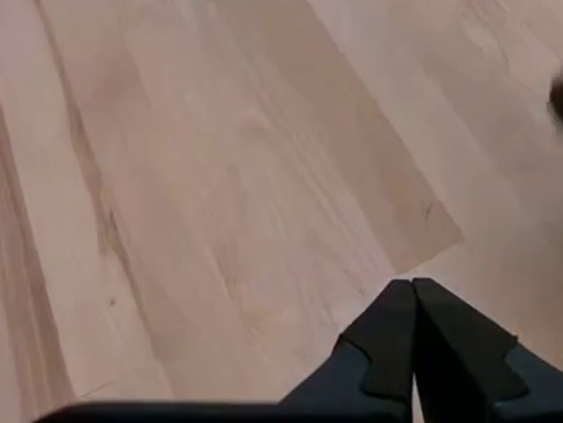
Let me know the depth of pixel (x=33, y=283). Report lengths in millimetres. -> 315 millimetres
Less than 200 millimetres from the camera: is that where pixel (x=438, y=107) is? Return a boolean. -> false
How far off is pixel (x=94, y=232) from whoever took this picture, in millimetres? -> 325 millimetres
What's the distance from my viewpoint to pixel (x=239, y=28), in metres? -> 0.387 metres
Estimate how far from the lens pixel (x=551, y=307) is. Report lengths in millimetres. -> 262 millimetres
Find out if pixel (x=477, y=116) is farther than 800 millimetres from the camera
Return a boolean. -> false
